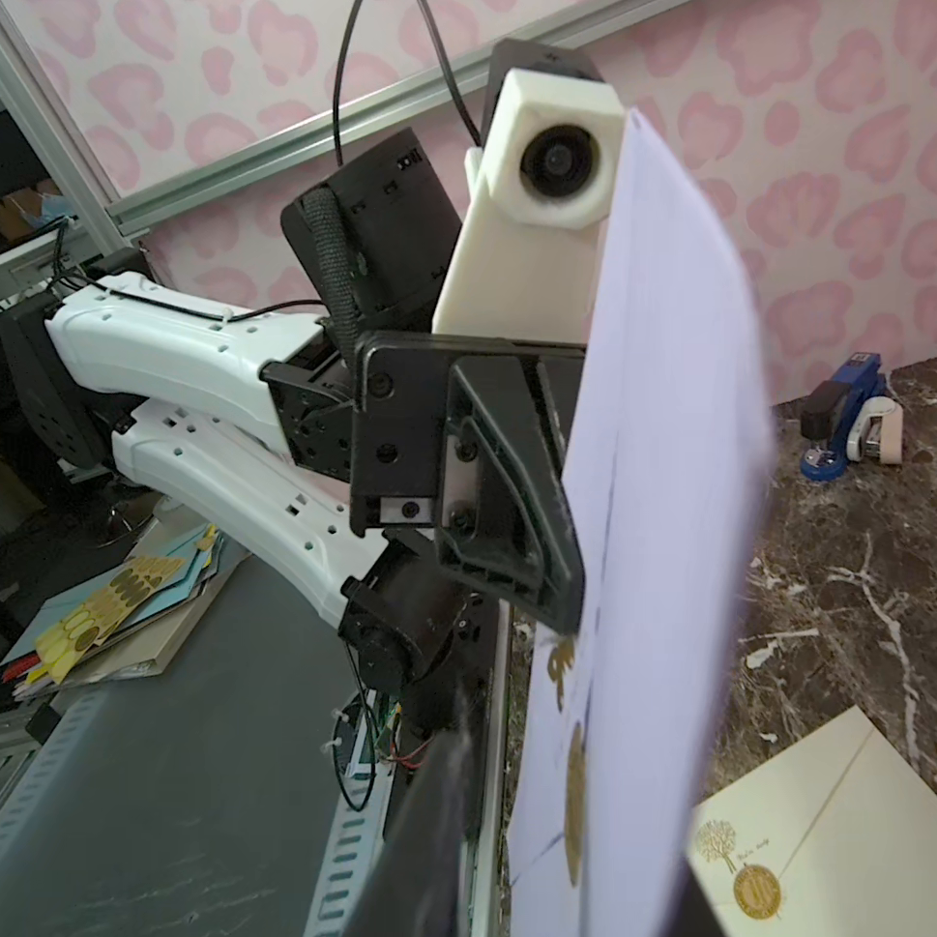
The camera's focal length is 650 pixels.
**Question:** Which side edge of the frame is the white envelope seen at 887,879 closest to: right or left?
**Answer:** right

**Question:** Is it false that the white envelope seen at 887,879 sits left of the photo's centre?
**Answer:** yes

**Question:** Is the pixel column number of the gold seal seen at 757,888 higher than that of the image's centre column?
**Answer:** yes

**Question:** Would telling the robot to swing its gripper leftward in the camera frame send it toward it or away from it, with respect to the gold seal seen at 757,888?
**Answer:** away from it

